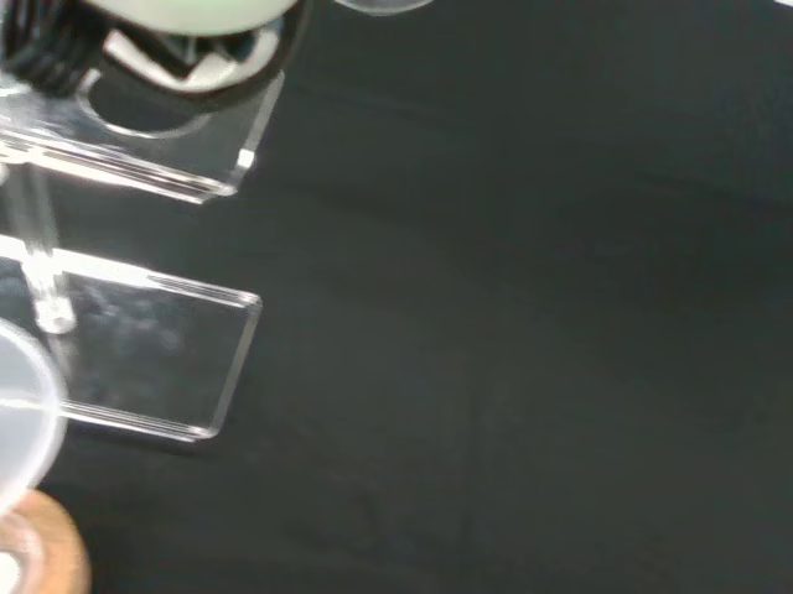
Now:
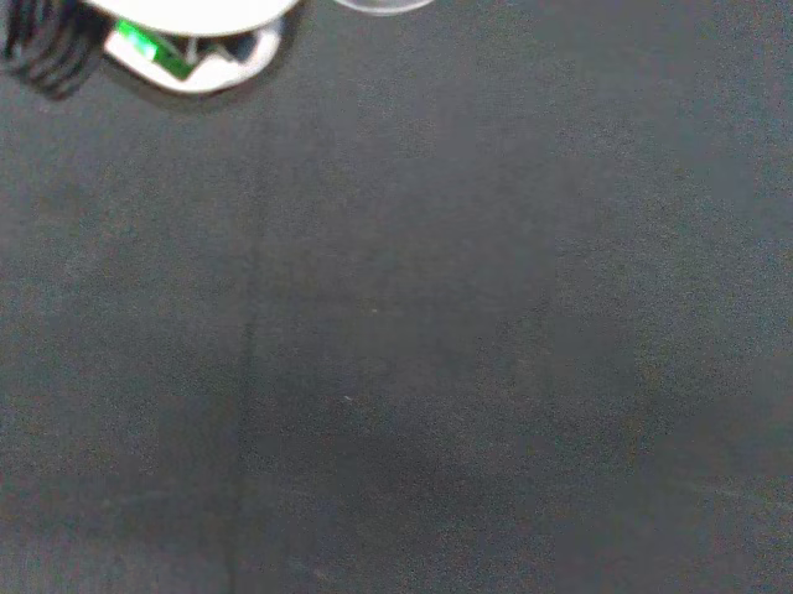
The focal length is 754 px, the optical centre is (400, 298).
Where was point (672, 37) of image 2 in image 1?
[749, 421]
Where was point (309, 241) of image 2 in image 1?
[525, 534]
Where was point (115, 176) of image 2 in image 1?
[413, 477]
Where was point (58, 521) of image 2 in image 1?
out of view
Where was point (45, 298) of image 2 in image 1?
[376, 552]
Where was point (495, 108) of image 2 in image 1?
[637, 457]
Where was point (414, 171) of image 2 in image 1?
[588, 494]
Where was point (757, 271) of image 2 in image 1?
out of view
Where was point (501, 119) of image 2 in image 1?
[641, 465]
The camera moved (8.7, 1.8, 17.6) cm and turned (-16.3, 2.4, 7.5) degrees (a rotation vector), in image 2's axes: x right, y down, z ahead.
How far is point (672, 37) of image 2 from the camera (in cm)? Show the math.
Same point in image 1: (749, 421)
Lens distortion: small
With the camera's turn undone = (749, 421) rotated by (16.3, -2.4, -7.5) degrees = (711, 161)
Parallax in y = 161 - 37 = 124 px
Pixels from centre = 161 - 298 = -137 px
Depth = (focal length × move down - pixels from centre × move ahead) / parallax = (754 × 1.8 - (-137) × 17.6) / 124 = (1357.2 - (-2411.2)) / 124 = 3768.4 / 124 = 30.4 cm
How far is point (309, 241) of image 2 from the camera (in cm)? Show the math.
Same point in image 1: (525, 534)
Lens distortion: small
With the camera's turn undone = (525, 534) rotated by (16.3, -2.4, -7.5) degrees = (503, 297)
Parallax in x = 503 - 309 = 194 px
Pixels from centre = 503 - 400 = 103 px
Depth = (focal length × move right - pixels from centre × move ahead) / parallax = (754 × 8.7 - 103 × 17.6) / 194 = (6559.8 - 1812.8) / 194 = 4747 / 194 = 24.5 cm
